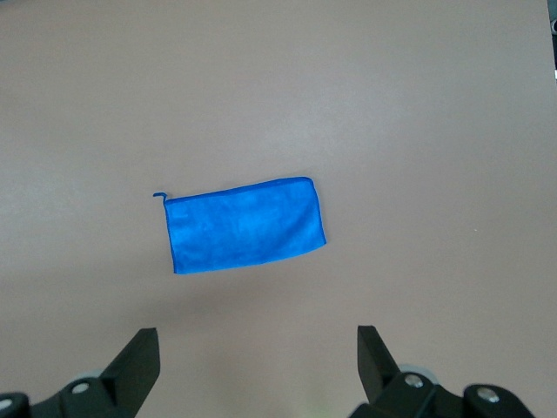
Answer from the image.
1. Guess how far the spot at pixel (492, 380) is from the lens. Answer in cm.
67.7
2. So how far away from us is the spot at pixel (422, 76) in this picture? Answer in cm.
61.6
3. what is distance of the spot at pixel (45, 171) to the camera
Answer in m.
0.620
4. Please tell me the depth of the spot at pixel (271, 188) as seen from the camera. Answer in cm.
63.0
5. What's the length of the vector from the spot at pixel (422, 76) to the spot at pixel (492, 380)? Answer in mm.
619
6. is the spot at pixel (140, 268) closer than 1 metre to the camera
yes
